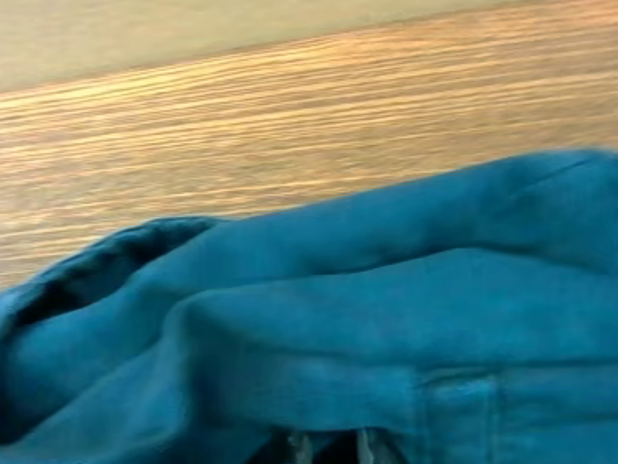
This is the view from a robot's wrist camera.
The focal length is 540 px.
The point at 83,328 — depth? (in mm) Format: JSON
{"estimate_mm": 138}

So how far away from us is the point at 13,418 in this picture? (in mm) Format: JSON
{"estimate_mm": 134}

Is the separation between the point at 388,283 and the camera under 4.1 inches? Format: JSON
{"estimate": false}

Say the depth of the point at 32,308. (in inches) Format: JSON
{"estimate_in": 5.7}

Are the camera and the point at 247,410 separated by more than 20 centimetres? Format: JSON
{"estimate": false}

